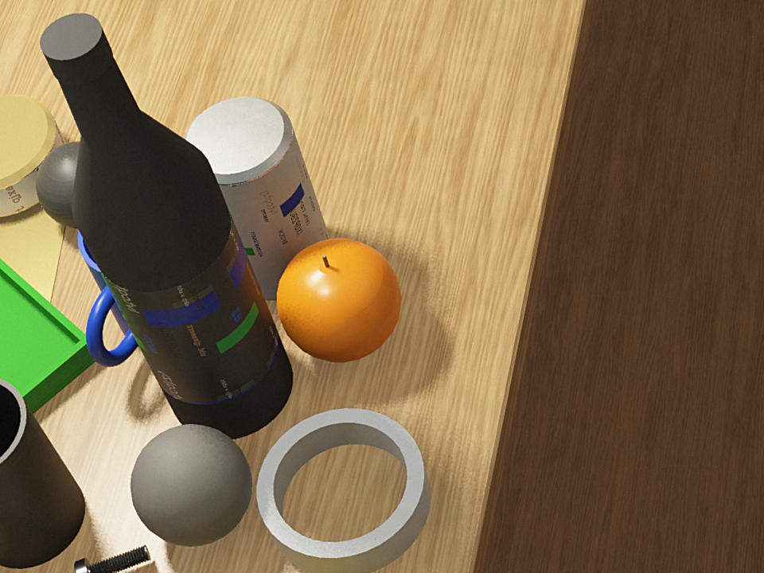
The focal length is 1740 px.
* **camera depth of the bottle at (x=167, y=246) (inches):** 34.6
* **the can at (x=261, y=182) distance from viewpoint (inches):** 38.9
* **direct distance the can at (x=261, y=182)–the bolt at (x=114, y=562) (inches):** 9.0
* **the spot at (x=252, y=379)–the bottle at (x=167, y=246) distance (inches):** 5.4
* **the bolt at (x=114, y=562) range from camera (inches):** 38.3
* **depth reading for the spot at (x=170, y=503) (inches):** 36.9
